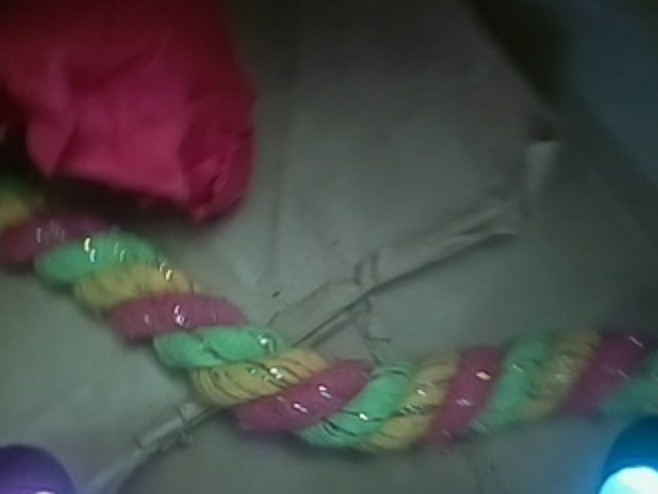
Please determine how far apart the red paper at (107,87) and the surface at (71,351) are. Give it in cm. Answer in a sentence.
I get 6.6 centimetres.
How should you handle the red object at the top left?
Grip it lightly, since it looks thin and soft and could be crushed or torn.
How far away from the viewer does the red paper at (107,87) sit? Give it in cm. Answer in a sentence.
It's 10.7 centimetres away.
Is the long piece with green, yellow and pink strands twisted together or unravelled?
Its strands are twisted together.
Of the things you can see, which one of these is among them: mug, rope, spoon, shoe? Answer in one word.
Rope
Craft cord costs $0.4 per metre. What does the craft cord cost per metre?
$0.4 per metre
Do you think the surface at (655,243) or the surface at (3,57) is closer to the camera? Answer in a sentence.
Pretty sure it's the surface at (3,57).
